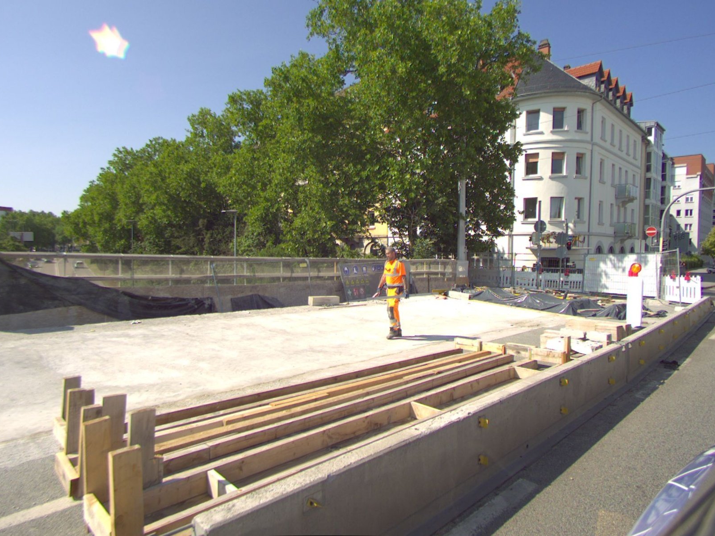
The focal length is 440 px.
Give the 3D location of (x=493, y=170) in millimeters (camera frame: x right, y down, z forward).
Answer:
(7144, -4956, 23995)

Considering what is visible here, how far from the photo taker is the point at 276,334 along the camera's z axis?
28.5 ft

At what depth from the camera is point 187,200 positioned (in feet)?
129

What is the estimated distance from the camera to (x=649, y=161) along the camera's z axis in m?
50.2

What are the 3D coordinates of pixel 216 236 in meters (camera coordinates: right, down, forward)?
(-12.64, -2.69, 38.85)

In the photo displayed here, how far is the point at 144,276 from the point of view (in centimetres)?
1057

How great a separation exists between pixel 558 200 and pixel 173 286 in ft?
109

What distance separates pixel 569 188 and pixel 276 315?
31.8 m

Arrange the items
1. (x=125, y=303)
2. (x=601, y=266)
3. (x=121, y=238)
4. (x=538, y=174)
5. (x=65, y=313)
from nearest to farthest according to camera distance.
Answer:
(x=65, y=313)
(x=125, y=303)
(x=601, y=266)
(x=538, y=174)
(x=121, y=238)

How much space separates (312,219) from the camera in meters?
22.3

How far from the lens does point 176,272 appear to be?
11.2m

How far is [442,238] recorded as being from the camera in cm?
2658

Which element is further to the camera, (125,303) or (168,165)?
(168,165)

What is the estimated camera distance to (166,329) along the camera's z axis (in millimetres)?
8622

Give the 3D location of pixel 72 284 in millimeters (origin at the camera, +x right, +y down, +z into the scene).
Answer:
(-6260, 348, 9337)

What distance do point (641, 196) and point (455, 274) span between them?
1453 inches

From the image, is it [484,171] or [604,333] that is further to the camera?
[484,171]

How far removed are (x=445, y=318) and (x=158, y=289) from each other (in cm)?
742

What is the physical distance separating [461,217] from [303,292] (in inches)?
446

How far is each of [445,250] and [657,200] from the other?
38.1m

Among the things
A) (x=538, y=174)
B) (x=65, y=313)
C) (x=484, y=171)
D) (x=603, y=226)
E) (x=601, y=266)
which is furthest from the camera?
(x=603, y=226)

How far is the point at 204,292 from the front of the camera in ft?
38.8

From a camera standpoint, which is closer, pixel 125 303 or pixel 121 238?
pixel 125 303
